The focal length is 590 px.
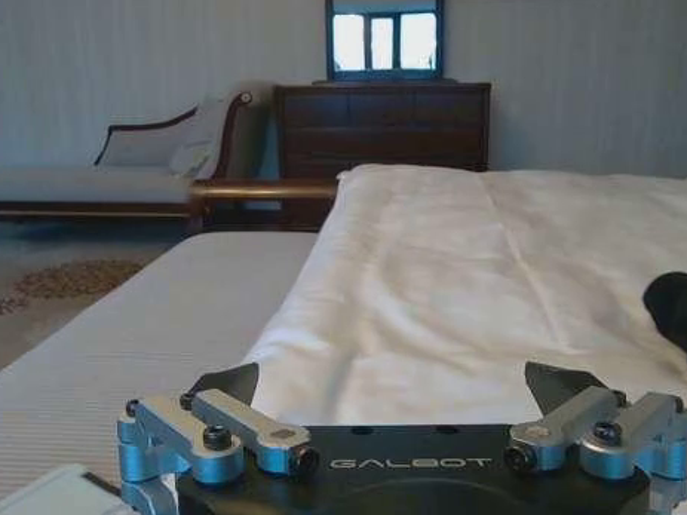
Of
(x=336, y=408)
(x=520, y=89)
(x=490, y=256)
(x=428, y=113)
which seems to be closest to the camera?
(x=336, y=408)

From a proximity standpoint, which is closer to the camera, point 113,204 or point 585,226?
point 585,226

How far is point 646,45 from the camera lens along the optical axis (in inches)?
130.64

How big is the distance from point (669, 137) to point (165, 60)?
312.7 centimetres

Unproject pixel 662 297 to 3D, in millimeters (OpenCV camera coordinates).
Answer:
(305, 38, 548)

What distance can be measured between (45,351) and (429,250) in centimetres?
65.6

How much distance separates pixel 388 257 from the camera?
0.832 meters

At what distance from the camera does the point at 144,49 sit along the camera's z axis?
3.633 m

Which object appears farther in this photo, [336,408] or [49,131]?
[49,131]

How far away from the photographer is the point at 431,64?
3447 mm

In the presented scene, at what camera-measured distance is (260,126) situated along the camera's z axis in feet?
10.802

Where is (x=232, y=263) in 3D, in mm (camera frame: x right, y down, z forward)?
(-269, 14, 1435)

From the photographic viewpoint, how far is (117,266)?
2946 mm

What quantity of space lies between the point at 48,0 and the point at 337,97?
6.581 feet

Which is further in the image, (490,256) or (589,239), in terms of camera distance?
(589,239)

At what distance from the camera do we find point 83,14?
11.863 feet

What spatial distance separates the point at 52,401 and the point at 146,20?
3.320 m

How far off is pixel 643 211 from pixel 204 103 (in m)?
2.852

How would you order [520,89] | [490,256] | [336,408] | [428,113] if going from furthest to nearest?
1. [520,89]
2. [428,113]
3. [490,256]
4. [336,408]

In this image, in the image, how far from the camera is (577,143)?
351.5cm

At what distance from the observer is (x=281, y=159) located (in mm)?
3247

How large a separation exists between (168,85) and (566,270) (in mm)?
3427

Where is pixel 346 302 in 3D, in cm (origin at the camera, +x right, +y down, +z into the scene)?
(0.4, 5.1, 67.2)
